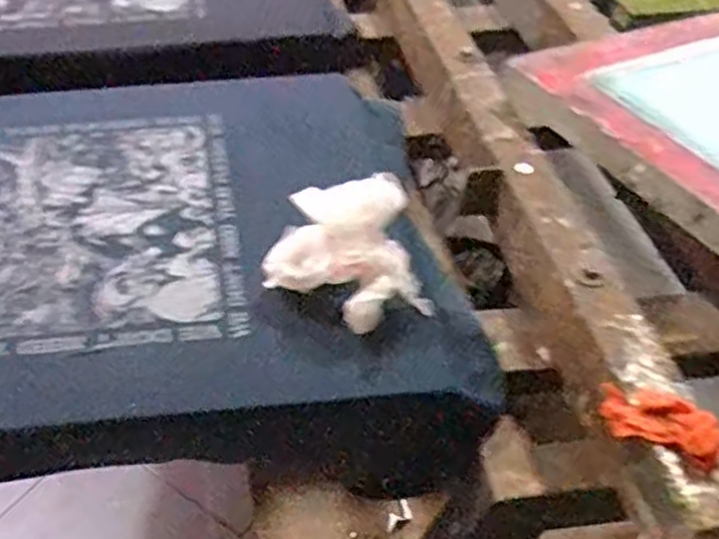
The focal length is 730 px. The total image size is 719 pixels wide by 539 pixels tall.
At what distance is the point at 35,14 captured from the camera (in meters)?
0.810

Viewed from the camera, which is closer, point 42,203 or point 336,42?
point 42,203

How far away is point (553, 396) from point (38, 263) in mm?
390

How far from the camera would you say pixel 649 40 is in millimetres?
693

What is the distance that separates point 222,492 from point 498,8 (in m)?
0.969

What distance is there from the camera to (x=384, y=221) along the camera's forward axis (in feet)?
1.592

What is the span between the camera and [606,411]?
0.437 m

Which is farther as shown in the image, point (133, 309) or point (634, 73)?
point (634, 73)

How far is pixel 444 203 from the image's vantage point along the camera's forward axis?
69.5 cm

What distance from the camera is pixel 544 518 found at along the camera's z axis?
109.0 cm

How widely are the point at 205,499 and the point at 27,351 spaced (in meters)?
0.993

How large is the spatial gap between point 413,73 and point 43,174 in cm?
39.4

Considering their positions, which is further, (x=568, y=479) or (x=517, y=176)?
(x=517, y=176)

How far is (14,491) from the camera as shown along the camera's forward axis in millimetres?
1252

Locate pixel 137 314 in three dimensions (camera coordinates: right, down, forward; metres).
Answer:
(-0.157, 0.031, 0.502)

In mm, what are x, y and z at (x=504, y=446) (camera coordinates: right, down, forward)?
(97, 121, 510)

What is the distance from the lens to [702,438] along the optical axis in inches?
15.86

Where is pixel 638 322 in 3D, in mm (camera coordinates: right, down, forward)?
(168, 34, 480)

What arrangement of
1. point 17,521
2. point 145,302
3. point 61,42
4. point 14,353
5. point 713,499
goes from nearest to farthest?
point 713,499 → point 14,353 → point 145,302 → point 61,42 → point 17,521

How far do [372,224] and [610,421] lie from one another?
0.602 feet

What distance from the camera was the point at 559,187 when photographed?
57.4cm

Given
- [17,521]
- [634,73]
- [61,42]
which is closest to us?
[634,73]

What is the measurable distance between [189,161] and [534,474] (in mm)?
373
